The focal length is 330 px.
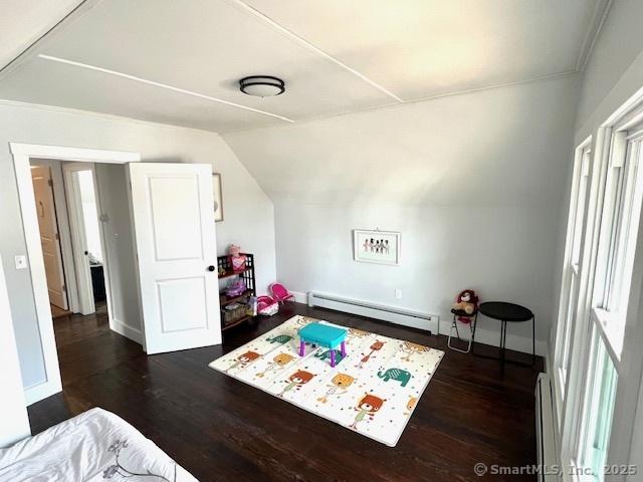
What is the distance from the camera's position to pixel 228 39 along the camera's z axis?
4.94 feet

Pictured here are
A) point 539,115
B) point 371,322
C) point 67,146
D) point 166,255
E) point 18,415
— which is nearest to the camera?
point 18,415

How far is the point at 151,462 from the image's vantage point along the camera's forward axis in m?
1.29

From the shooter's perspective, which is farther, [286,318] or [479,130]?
[286,318]

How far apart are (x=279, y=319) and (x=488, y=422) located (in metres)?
2.61

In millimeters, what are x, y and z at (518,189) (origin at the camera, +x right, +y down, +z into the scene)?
(1808, -474, 2979)

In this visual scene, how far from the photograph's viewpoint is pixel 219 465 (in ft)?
6.66

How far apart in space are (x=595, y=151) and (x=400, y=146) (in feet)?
5.80

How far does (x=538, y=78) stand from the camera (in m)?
2.07

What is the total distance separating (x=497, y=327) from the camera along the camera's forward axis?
3391mm

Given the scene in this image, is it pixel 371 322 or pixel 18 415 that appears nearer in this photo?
pixel 18 415

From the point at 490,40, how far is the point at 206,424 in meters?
2.96

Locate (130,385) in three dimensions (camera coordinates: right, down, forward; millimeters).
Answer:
(-1684, 1269, 2861)

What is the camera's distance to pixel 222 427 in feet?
7.72

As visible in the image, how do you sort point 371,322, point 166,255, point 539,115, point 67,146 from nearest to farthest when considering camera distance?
point 539,115 → point 67,146 → point 166,255 → point 371,322

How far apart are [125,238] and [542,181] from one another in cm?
414

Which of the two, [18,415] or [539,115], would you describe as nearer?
[18,415]

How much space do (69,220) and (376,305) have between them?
423 centimetres

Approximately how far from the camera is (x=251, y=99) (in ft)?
8.18

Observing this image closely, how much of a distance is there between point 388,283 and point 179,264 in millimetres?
2430

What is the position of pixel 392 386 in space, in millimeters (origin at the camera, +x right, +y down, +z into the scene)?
(608, 1246, 2791)

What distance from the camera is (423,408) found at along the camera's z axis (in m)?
2.53

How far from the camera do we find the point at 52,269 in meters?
4.57
